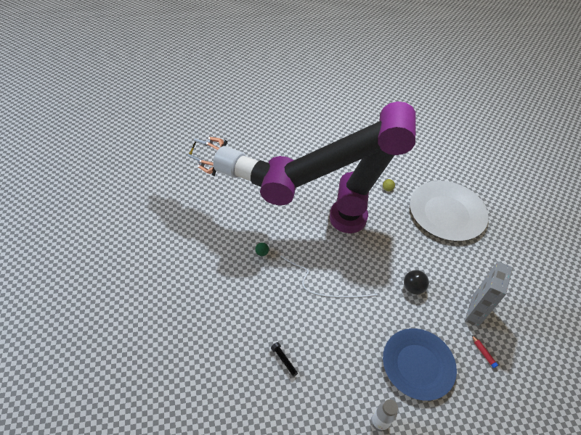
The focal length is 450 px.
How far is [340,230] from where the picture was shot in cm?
135.1

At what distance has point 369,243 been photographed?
1333 mm

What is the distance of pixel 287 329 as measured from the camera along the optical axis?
1.158m

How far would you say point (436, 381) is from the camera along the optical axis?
107.9cm

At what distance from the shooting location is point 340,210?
1.287 meters

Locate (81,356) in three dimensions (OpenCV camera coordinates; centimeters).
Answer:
(-51.3, 34.2, 110.0)

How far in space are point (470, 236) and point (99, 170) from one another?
1.198m

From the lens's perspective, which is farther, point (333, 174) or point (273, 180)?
point (333, 174)

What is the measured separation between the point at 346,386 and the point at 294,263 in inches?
14.33

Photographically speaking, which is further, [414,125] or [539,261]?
[539,261]

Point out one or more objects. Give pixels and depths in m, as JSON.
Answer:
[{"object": "bolt", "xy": [284, 358], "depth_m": 1.092}, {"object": "ball", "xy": [261, 249], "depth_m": 1.265}, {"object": "bottle", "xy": [384, 415], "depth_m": 0.940}, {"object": "marker", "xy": [484, 352], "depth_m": 1.120}]

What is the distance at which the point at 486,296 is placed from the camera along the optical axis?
1.070 meters

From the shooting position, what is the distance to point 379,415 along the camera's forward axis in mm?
952

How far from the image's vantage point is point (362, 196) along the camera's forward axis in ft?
4.068

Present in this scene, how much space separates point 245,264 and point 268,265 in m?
0.066

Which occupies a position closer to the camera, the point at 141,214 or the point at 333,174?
the point at 141,214

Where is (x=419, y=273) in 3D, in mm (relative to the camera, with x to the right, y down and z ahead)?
(344, 150, 1195)

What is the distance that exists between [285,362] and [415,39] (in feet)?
5.284
